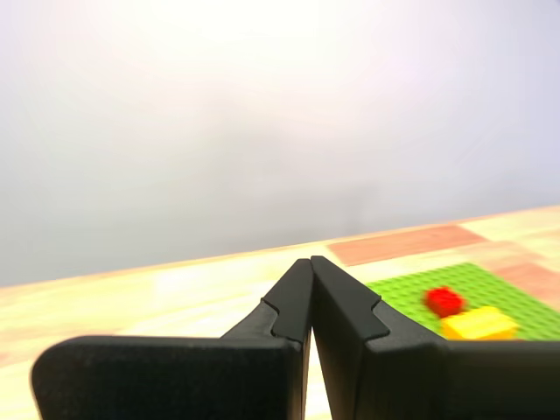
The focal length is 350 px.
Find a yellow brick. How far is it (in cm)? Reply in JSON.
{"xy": [478, 322], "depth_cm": 35.6}
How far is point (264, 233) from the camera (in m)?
1.14
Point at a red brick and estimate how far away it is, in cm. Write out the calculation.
Pixel: (444, 301)
Endpoints: (434, 313), (453, 291)
Size in pixels = √((453 − 434)² + (313 − 291)²) = 29 px
Physical size ≈ 3.5 cm
Distance = focal length × physical size / size in pixels = 350 × 3.5 / 29 = 42.2 cm
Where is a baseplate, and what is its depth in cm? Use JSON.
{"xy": [485, 285], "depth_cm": 45.3}
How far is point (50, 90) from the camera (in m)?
0.82
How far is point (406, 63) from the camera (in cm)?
110.9
